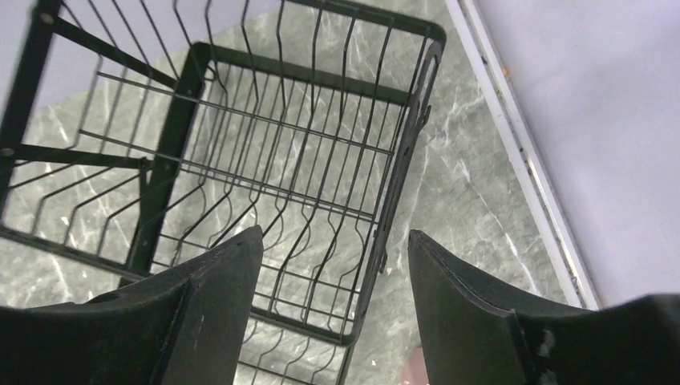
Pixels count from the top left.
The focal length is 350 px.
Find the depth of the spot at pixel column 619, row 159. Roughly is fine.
Its depth is about 34 cm.
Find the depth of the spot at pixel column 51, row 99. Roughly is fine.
Its depth is about 49 cm.
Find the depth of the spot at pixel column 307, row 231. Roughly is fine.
Its depth is about 44 cm.
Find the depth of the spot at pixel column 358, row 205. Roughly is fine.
Its depth is about 46 cm.
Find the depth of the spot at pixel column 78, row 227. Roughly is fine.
Its depth is about 49 cm.
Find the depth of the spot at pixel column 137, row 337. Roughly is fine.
Its depth is about 6 cm.
